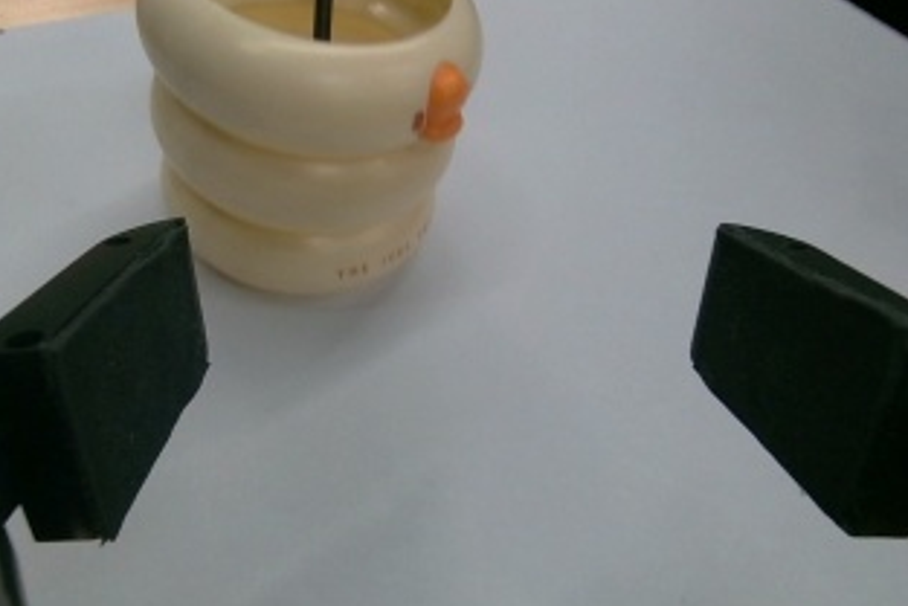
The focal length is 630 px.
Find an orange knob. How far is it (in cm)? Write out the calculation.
Location: (442, 102)
Edges: (433, 139), (458, 68)
Apparent size = sqrt((458 - 433)**2 + (139 - 68)**2) = 75 px
True size ~ 2.0 cm
Distance from the camera = focal length * true size / apparent size = 630 * 2.0 / 75 = 16.8 cm
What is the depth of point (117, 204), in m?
0.240
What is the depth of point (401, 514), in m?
0.193
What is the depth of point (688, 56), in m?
0.411
